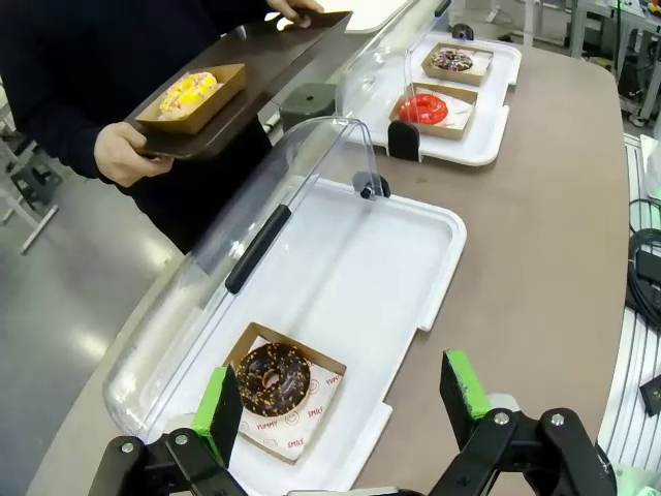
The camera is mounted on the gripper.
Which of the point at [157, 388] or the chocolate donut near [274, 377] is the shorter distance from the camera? That's the point at [157, 388].
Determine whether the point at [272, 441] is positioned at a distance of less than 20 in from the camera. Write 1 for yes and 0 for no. 1
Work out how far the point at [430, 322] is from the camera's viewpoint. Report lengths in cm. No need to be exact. It's about 43 cm away.
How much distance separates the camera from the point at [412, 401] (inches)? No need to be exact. Estimated at 16 in.
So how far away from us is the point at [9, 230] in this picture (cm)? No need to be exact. It's roughly 254 cm from the lens.
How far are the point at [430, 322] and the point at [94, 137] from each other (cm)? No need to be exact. Looks like 49 cm.
